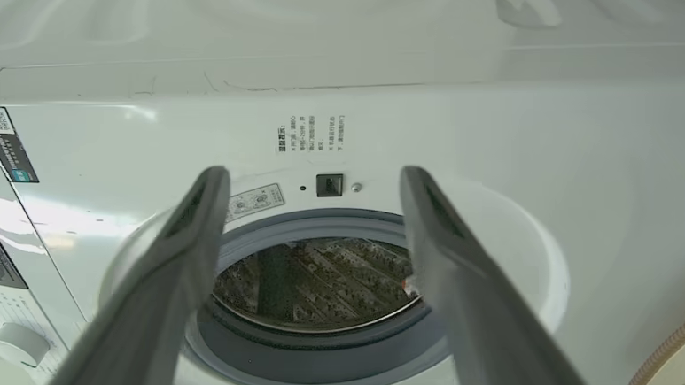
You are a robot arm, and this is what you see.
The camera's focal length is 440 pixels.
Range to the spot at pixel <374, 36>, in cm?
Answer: 36.4 cm
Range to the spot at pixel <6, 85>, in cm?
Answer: 28.4 cm
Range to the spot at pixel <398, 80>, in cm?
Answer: 30.2 cm
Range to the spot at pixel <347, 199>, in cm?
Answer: 38.7 cm
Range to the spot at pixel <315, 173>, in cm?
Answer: 36.2 cm
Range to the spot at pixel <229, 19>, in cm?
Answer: 39.0 cm
